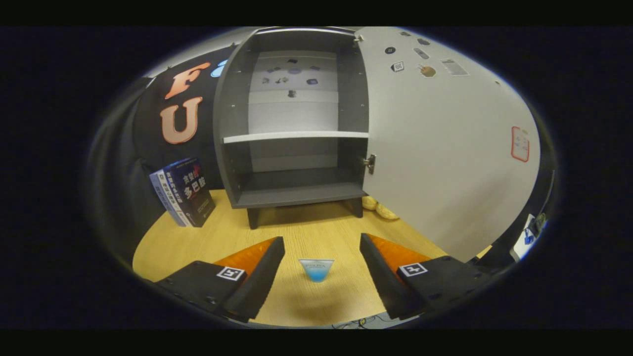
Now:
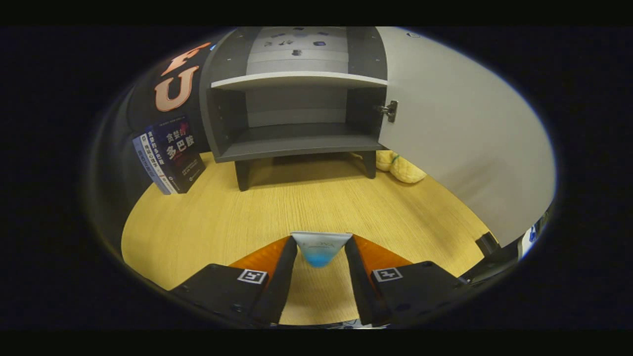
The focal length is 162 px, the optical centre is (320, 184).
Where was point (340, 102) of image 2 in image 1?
[332, 148]
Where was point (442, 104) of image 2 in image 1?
[411, 155]
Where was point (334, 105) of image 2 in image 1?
[327, 152]
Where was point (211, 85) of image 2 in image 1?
[224, 140]
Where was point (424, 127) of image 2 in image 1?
[397, 175]
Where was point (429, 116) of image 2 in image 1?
[401, 166]
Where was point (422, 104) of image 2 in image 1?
[395, 156]
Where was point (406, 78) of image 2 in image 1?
[383, 132]
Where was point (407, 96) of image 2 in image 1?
[384, 149]
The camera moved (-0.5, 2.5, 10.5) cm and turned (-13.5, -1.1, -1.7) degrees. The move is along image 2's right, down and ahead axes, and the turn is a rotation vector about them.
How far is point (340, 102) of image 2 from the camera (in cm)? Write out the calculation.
Match in image 1: (332, 148)
Lens distortion: too large to triangulate
Depth by eye ~ 59.6 cm
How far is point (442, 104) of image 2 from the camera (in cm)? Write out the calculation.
Match in image 1: (411, 155)
Lens distortion: too large to triangulate
Depth by eye ~ 19.7 cm
